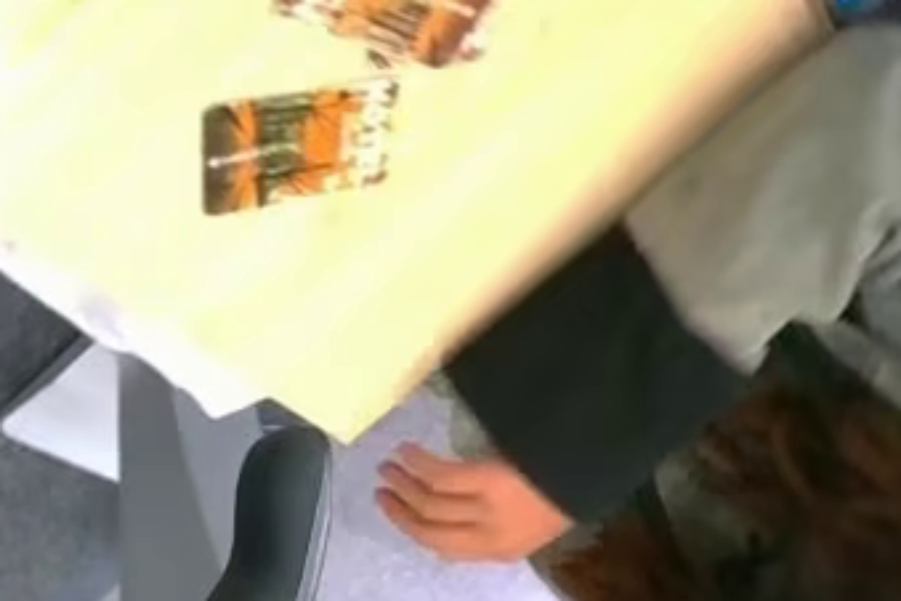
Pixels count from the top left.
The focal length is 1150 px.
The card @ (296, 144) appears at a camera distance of 18.5 inches.
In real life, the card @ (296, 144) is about 3.2 inches long.
